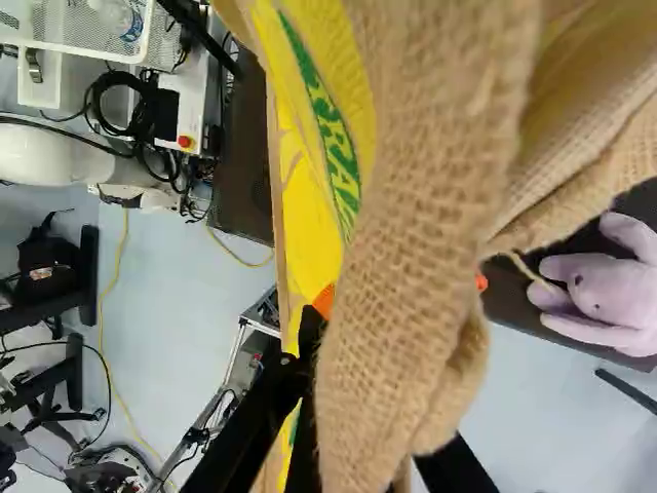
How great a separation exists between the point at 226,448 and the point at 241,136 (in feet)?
1.790

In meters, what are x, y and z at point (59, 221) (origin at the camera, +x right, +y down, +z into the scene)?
(-1.508, -0.189, 1.291)

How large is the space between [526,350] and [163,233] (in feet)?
6.309

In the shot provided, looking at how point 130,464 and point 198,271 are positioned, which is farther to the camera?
point 130,464

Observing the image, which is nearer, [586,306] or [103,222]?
[586,306]

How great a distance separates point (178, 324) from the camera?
1.363 metres

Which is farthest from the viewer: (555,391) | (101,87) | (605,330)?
(555,391)

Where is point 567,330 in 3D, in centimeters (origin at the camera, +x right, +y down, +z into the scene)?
(42.3, 13.6, 44.4)

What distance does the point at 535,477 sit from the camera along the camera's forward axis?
1.373 metres

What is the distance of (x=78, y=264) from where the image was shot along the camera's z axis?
1.274 meters

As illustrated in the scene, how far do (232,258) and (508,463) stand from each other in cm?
191.9

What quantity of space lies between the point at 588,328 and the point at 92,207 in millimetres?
1935

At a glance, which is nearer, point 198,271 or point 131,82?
point 131,82

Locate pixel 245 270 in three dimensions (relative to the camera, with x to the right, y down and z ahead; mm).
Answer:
(-467, 74, 1256)

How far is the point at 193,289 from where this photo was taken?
1.308 m

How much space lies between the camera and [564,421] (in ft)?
4.202

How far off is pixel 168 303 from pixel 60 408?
45.29 inches

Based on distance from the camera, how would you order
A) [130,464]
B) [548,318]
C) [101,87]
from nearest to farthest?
[548,318] < [101,87] < [130,464]

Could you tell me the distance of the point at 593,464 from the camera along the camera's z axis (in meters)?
1.326

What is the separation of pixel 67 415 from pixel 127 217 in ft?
4.490

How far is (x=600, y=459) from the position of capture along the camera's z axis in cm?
131.6

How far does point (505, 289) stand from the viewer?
0.527 m

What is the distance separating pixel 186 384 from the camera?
56.88 inches
